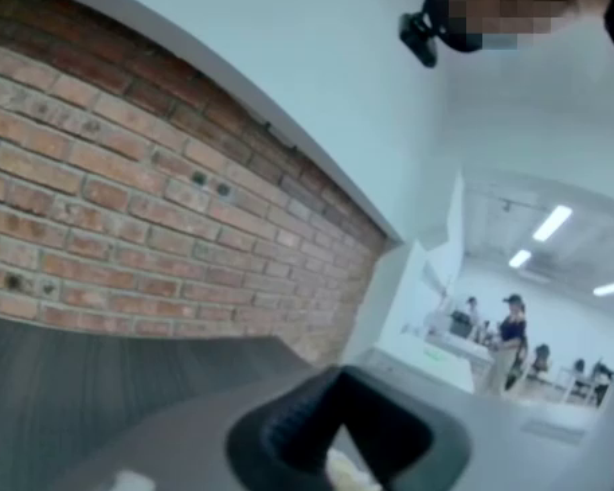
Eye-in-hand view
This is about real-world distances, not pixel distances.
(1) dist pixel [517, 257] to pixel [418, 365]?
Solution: 4.853 meters
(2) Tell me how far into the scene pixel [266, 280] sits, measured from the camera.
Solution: 0.692 meters
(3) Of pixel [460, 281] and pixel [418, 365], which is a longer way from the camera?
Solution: pixel [460, 281]
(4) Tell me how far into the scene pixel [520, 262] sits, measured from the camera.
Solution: 3.227 meters
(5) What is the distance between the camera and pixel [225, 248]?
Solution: 0.573 meters
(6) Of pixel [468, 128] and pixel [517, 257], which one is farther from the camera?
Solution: pixel [517, 257]
